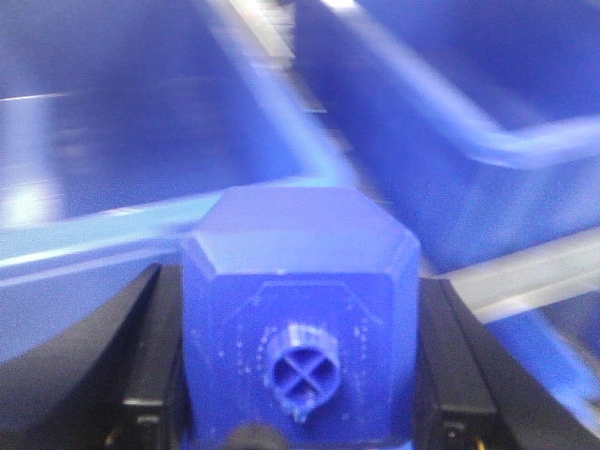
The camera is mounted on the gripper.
Question: Which has the larger depth value, the point at (43, 256) or the point at (467, 154)?
Answer: That's the point at (467, 154).

Question: From this vantage point, how far off is the point at (353, 247), in cm?
Answer: That's 8.5 cm.

Question: Please report the distance between the lens and the point at (105, 256). Answer in cm.
Answer: I'd say 23.0 cm.

